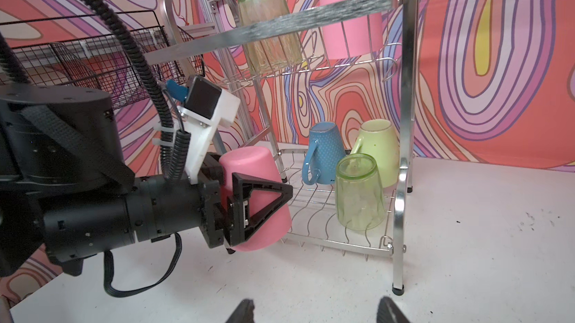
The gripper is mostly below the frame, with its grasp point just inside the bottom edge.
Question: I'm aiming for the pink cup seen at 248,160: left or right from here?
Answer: Left.

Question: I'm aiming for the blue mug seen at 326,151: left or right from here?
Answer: Right.

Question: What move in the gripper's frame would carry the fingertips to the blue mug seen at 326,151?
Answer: Right by 1.3 in, down by 2.7 in, forward by 14.1 in.

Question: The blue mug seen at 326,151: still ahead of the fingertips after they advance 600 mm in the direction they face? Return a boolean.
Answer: False

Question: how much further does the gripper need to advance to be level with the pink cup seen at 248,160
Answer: 6.8 in.

